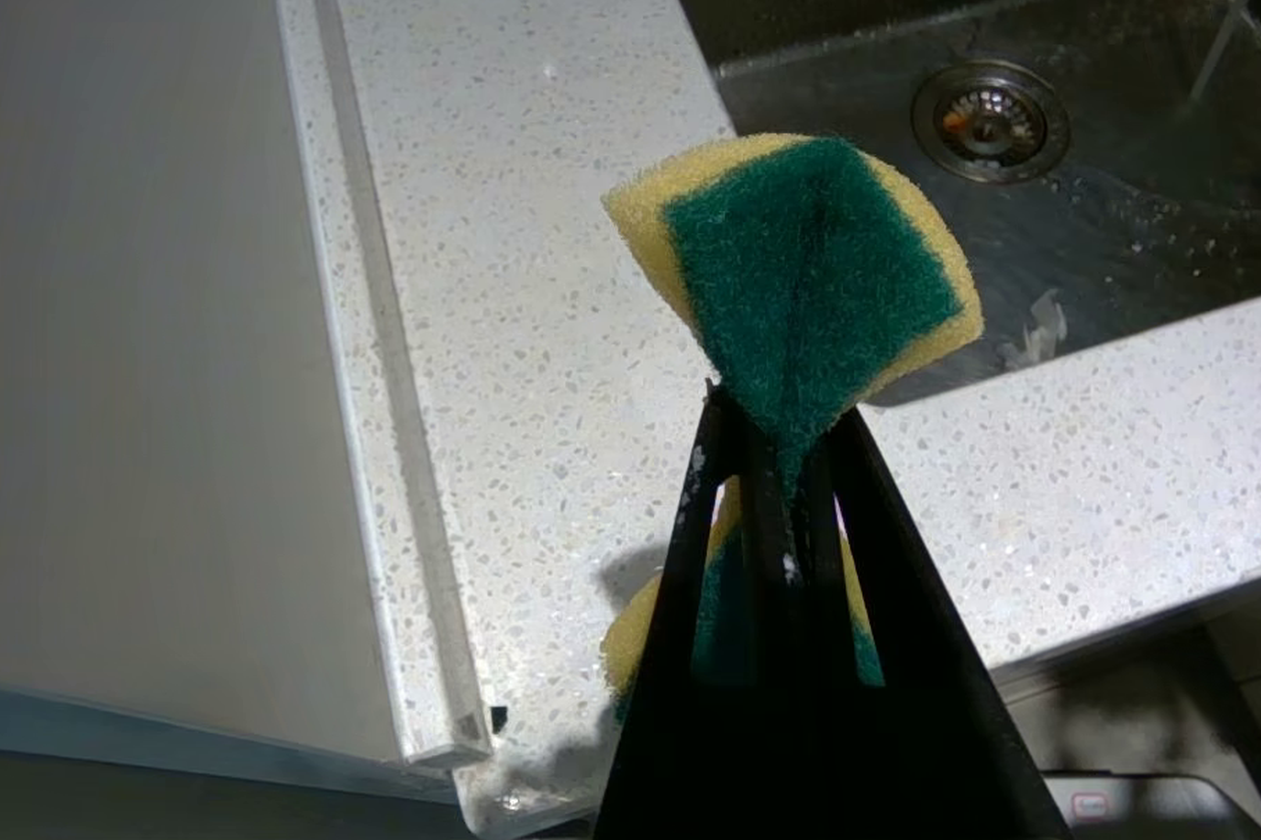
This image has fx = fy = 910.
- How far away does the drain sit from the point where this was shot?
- about 655 millimetres
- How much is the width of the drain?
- about 111 millimetres
